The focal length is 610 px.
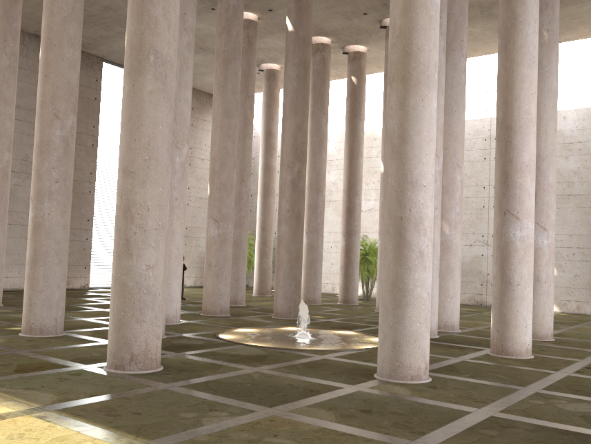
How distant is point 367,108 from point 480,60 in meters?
5.91

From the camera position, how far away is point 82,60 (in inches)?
1075

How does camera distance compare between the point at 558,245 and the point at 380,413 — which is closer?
the point at 380,413

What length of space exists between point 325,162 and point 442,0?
984 cm

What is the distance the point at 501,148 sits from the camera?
12.4 metres

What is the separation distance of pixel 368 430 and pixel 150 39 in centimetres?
647

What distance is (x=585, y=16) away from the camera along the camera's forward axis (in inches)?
823

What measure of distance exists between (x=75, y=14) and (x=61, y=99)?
6.10ft

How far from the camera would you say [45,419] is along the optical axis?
21.2 feet

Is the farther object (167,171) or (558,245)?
(558,245)

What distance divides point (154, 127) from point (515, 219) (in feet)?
23.7

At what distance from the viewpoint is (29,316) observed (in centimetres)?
1238

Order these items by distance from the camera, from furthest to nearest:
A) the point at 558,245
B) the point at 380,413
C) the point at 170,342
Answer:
the point at 558,245 → the point at 170,342 → the point at 380,413

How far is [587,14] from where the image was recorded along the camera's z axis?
20.7 m

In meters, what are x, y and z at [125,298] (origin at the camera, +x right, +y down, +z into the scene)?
(-2.51, 1.13, 9.12)

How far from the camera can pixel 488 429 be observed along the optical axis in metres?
6.66

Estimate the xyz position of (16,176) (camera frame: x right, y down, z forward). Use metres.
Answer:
(-11.23, -1.83, 24.93)

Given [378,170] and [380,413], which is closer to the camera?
[380,413]

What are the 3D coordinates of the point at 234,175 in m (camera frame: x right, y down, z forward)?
(-1.82, -1.37, 18.25)

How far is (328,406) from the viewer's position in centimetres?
746

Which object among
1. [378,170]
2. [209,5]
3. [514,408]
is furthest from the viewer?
[378,170]

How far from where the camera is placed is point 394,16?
31.5 ft

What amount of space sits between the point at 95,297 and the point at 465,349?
1472 cm
